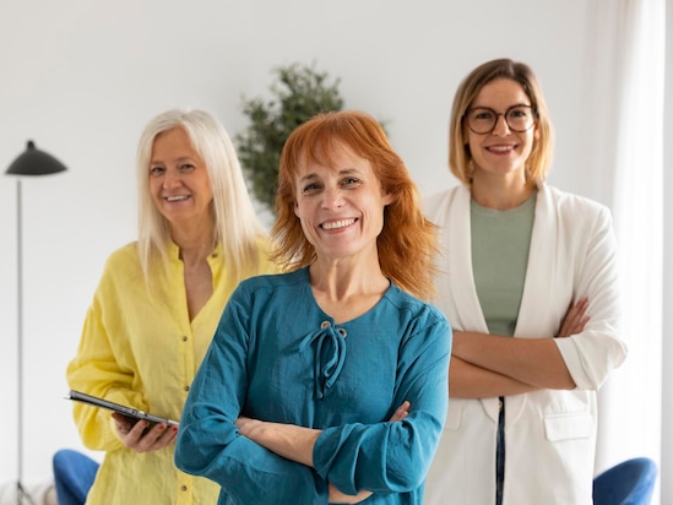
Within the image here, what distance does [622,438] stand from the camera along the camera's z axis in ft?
13.1

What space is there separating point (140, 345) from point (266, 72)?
3908mm

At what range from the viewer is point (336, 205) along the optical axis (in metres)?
1.62

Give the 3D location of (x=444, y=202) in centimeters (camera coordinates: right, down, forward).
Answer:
(28, -13, 258)

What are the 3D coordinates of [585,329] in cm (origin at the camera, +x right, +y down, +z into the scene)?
(60, 18, 237)

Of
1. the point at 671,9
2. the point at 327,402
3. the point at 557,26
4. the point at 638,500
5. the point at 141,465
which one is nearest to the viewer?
the point at 327,402

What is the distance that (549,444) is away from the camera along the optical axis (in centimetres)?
237

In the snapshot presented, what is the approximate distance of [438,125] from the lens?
17.8 feet

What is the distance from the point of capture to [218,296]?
7.58 feet

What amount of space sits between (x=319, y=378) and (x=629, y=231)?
8.81 feet

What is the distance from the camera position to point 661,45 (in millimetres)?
3864

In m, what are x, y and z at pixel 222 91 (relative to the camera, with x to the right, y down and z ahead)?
(-0.69, -0.98, 5.96)

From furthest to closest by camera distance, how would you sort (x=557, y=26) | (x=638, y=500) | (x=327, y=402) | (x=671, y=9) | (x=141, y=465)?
(x=557, y=26), (x=671, y=9), (x=638, y=500), (x=141, y=465), (x=327, y=402)

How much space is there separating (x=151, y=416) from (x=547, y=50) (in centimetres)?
343

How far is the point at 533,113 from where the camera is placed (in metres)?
2.53

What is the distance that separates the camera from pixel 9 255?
17.5 ft

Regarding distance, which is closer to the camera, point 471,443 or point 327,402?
point 327,402

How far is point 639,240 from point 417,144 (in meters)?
1.84

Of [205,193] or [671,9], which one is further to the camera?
[671,9]

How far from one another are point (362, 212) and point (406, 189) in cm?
13

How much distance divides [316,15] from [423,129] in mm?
1028

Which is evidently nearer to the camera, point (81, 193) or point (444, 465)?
point (444, 465)

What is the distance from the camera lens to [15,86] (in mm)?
5404
